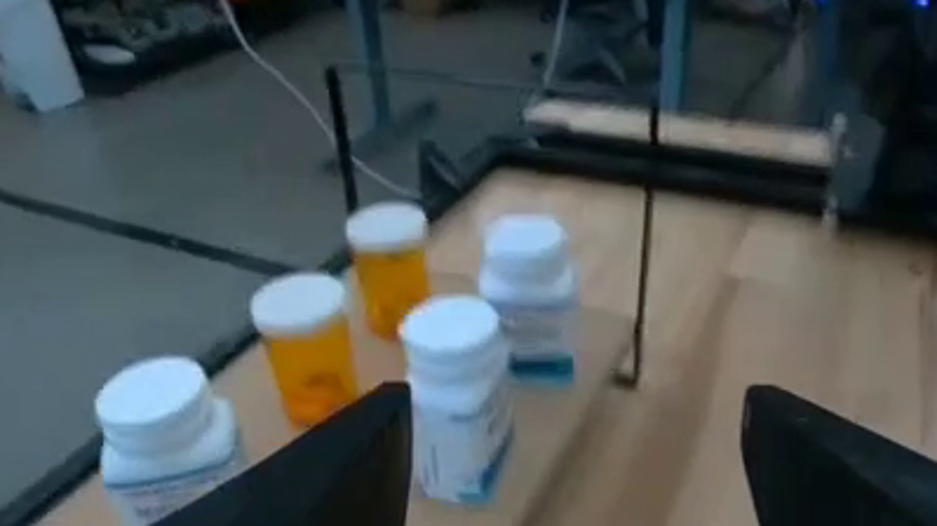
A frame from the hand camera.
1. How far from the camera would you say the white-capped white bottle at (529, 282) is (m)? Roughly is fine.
Somewhere near 0.37 metres.
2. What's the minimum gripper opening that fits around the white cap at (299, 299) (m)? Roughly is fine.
Looks like 0.05 metres.
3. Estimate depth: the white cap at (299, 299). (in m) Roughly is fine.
That's 0.36 metres.
